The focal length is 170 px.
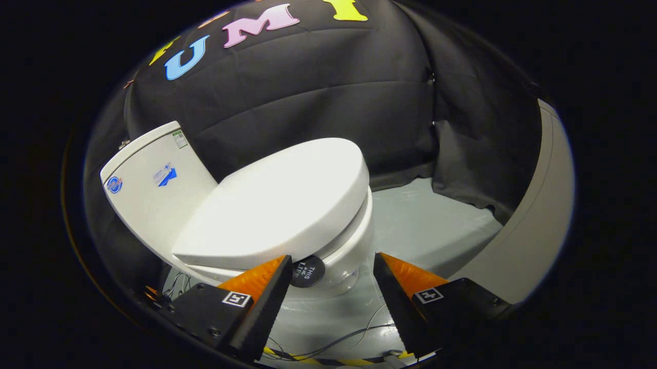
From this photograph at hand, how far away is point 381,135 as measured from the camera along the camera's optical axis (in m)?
0.768

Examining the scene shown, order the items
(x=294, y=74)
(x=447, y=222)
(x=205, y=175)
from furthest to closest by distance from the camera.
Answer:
(x=447, y=222) → (x=294, y=74) → (x=205, y=175)

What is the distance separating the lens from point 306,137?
0.722 meters

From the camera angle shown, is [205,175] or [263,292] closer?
[263,292]

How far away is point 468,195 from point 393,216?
491 millimetres

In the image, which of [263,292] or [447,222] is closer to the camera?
[263,292]

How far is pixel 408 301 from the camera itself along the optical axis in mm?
68

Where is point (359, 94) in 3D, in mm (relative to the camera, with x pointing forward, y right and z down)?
(623, 120, -495)

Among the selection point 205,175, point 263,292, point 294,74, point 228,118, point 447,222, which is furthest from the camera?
point 447,222

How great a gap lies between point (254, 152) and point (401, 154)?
76.3cm

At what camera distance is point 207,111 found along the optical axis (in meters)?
0.533

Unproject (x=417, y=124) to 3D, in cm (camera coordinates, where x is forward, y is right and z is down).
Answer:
(75.1, 45.1, -41.1)

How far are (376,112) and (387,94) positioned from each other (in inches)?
4.95

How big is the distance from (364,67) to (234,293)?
2.811 ft

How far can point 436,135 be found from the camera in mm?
804

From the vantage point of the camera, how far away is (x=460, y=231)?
0.594m

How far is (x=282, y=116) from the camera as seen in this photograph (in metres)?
0.642

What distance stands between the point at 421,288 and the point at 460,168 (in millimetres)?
943

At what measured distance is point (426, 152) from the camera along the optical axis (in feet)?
2.862

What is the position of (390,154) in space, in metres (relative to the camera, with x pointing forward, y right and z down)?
(0.843, 0.312, -0.229)

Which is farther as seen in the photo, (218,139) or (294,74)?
(218,139)

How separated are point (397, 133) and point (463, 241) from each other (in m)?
0.687

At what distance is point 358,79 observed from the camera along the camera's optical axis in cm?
57.2
